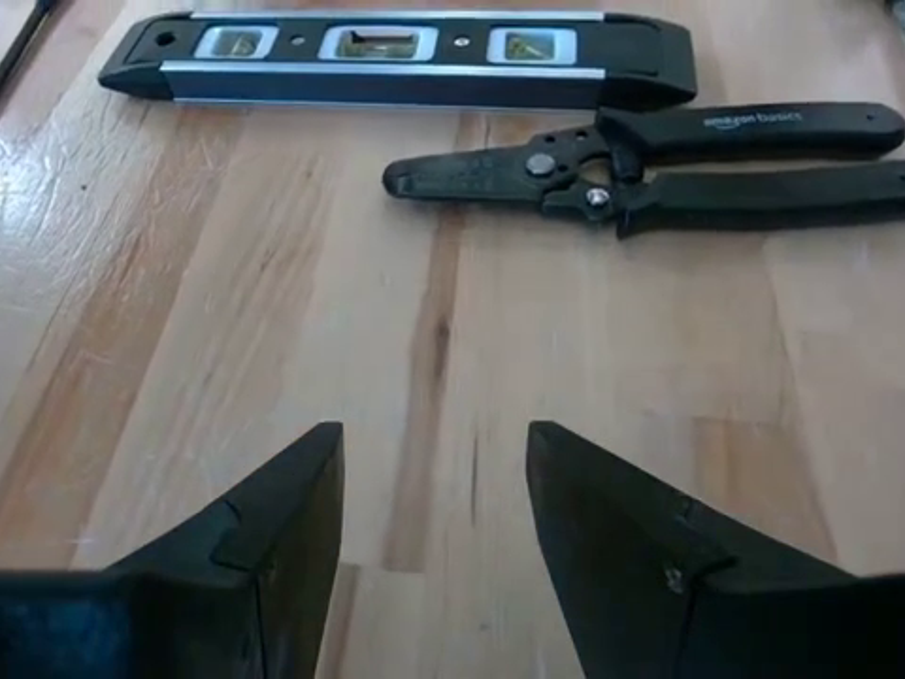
Would pushing the black-yellow level seen at <394, 55> to the right, as seen from the camera, move it toward the black-handled pliers seen at <724, 200>? -> yes
If the black-yellow level seen at <394, 55> and the black-handled pliers seen at <724, 200> exchange spots in this image, where does the black-handled pliers seen at <724, 200> sit relative to the black-yellow level seen at <394, 55>, right or left? -> left
